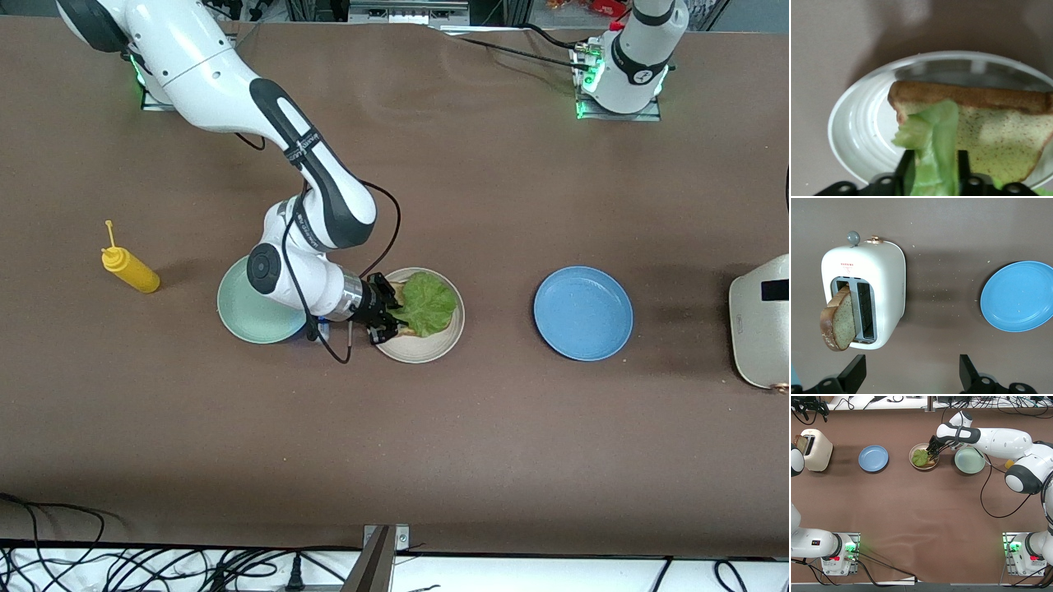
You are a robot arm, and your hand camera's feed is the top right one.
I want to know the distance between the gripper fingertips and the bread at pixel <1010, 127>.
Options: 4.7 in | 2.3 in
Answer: 2.3 in
